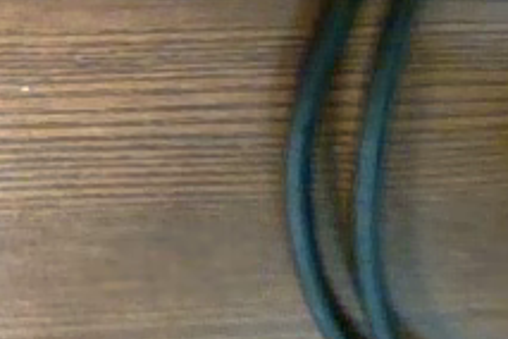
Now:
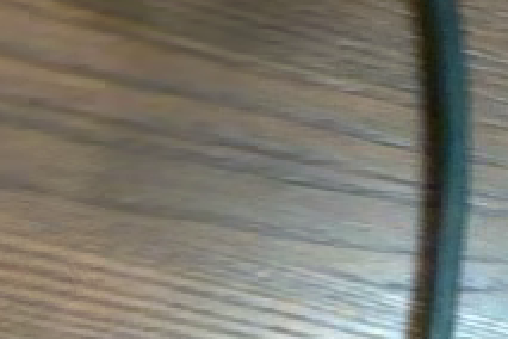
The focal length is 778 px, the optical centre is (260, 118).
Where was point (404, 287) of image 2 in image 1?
out of view
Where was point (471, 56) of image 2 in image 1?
out of view
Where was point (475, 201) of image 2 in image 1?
out of view
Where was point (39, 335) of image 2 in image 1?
out of view
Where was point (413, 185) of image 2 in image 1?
out of view
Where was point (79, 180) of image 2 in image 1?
out of view
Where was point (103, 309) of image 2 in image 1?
out of view
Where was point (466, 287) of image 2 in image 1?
out of view
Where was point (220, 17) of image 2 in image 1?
out of view
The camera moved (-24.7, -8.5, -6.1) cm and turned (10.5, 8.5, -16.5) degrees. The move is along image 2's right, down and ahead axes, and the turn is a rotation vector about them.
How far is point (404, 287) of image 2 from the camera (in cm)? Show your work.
In image 1: out of view, so can't triangulate
Estimated depth ≈ 14.8 cm
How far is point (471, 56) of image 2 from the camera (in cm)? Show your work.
In image 1: out of view, so can't triangulate
Estimated depth ≈ 14.1 cm
